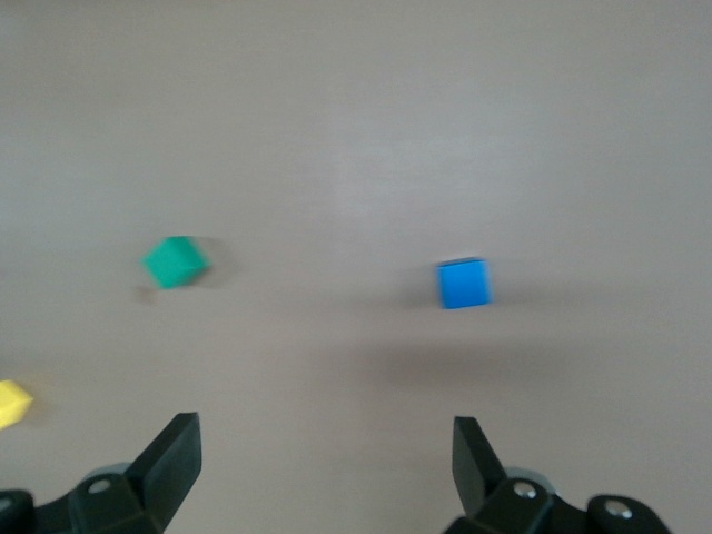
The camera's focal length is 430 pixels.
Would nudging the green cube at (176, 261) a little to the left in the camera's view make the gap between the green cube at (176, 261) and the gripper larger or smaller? Larger
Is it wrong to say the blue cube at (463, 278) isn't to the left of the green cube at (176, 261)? No
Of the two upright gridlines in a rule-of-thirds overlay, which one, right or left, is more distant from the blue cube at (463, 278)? Left
